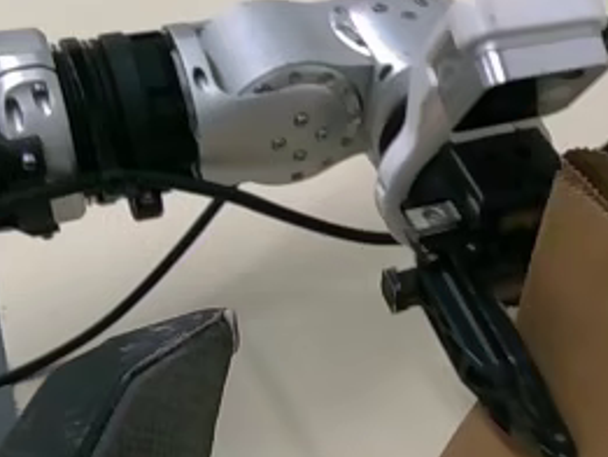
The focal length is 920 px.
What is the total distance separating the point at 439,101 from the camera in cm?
25.1

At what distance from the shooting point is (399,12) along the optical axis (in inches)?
12.73

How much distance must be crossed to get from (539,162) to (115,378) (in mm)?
216

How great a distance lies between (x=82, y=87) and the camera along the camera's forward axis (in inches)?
12.19

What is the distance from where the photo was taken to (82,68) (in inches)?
12.25

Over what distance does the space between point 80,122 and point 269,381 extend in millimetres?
143

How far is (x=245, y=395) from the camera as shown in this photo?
393 mm

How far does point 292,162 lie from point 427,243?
0.079 m

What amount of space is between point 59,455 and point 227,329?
35mm

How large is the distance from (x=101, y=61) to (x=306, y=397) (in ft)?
0.524

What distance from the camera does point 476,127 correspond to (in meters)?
0.263

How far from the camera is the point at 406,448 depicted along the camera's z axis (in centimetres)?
36.3

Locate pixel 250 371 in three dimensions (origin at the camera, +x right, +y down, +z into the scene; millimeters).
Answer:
(-22, 61, 400)

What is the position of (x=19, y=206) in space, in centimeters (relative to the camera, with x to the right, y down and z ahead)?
(-8.6, -0.7, 30.2)

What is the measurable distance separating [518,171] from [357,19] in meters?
0.088

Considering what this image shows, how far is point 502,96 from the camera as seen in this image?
9.38 inches

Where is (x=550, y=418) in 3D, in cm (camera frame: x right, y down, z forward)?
(6.4, 5.0, 23.4)

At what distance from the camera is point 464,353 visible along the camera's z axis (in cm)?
26.0
